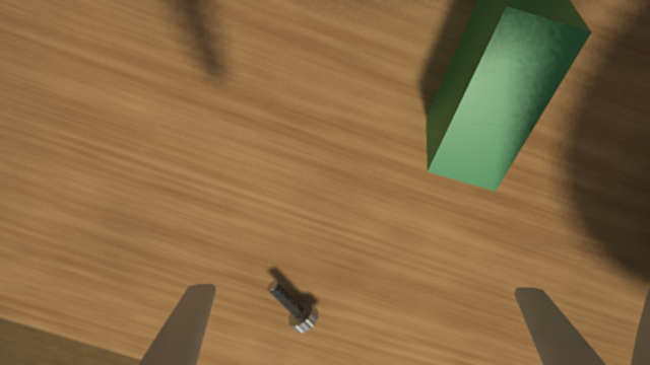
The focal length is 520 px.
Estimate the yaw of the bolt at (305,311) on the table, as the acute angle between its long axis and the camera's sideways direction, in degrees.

55

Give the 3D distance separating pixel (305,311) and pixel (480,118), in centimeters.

13.9

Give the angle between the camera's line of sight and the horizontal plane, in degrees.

51

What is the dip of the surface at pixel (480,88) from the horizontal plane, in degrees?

0

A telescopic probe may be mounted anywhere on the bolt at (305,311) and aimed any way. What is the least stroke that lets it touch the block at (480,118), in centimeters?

10.3

